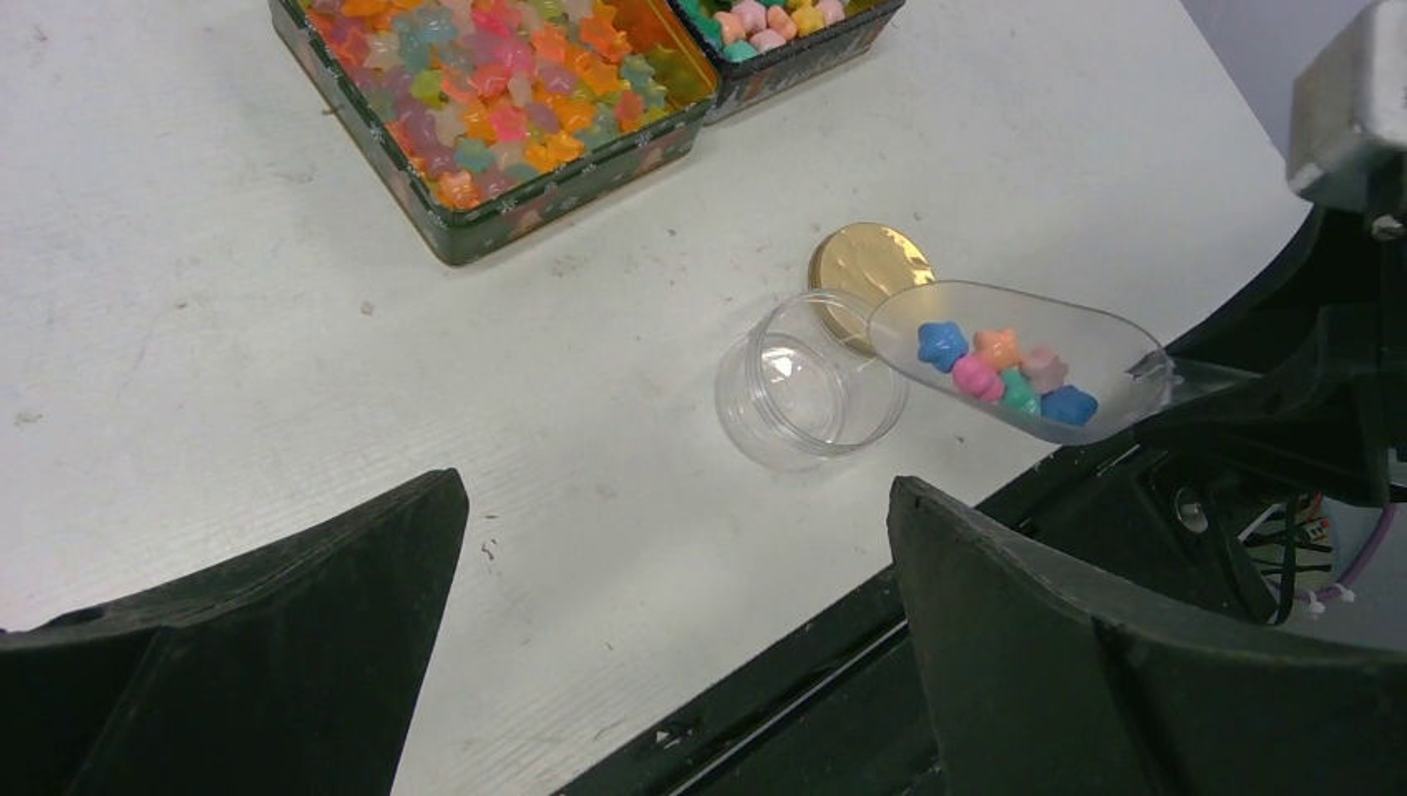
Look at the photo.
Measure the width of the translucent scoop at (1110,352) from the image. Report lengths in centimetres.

5.5cm

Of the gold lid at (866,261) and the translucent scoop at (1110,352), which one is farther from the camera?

The gold lid

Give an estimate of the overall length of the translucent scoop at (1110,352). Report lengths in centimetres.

12.1cm

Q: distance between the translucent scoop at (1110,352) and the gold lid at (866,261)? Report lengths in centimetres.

17.1cm

